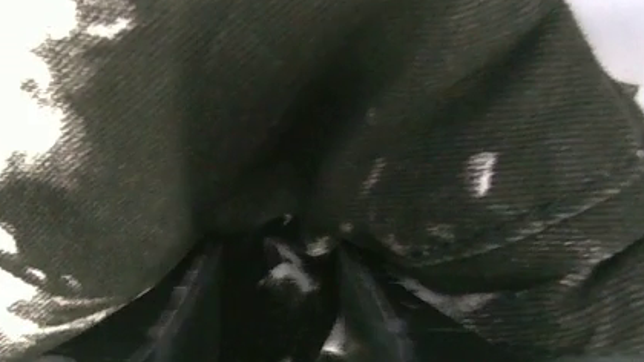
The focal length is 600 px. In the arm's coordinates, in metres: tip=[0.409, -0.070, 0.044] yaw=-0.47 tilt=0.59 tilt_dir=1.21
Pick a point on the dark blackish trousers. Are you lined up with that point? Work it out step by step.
Dark blackish trousers: pixel (336, 83)
Going straight down, the gripper lands at: (284, 258)
Gap right in the image: about 0.010 m
Gap up in the image: about 0.048 m
Image right, in the arm's axes = (cos(yaw), sin(yaw)) = (cos(-0.47), sin(-0.47)) = (0.892, -0.453)
Image up, in the arm's axes = (-sin(yaw), cos(yaw)) = (0.453, 0.892)
Move = gap right * image right + gap up * image up = 0.010 * (0.892, -0.453) + 0.048 * (0.453, 0.892) = (0.031, 0.038) m
Target = tip + move = (0.409, -0.070) + (0.031, 0.038) = (0.440, -0.032) m
Length of the move = sqrt(0.031^2 + 0.038^2) = 0.049 m
Lined up (within 0.02 m)? 0.049 >= 0.02, so no
